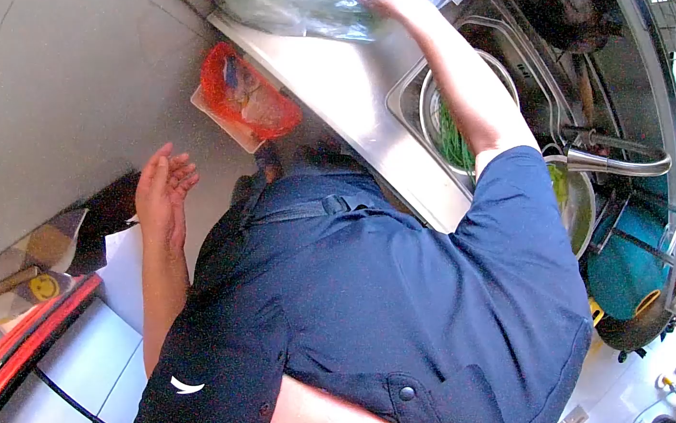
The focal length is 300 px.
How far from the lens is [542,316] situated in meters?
0.162

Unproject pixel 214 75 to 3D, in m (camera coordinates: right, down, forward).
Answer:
(-0.289, -0.316, 0.600)

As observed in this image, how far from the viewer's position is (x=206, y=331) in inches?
9.19

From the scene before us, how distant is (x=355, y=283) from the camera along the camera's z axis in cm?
24.0

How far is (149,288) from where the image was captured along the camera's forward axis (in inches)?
13.60

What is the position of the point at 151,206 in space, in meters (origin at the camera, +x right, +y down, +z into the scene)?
(-0.253, 0.000, 0.346)

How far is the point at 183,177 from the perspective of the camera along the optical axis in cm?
41.0

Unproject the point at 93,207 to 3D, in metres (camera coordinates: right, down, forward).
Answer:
(-0.602, 0.013, 0.548)

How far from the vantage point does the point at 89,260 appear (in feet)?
1.917

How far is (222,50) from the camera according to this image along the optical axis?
22.07 inches

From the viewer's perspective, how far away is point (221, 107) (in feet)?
2.136

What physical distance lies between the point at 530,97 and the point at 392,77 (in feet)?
1.485

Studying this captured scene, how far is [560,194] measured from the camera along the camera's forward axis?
0.718 meters
